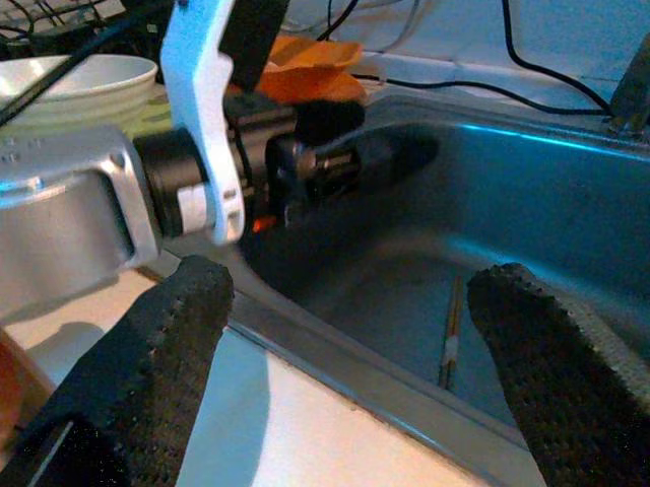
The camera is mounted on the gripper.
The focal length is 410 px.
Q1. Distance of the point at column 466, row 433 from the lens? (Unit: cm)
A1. 15 centimeters

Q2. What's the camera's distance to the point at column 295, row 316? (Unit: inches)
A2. 8 inches

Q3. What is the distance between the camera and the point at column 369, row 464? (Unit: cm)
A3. 14 centimeters

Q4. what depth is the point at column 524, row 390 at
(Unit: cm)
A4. 8 centimeters

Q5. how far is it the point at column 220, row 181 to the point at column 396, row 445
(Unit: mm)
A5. 118 millimeters

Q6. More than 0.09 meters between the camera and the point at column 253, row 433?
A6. yep

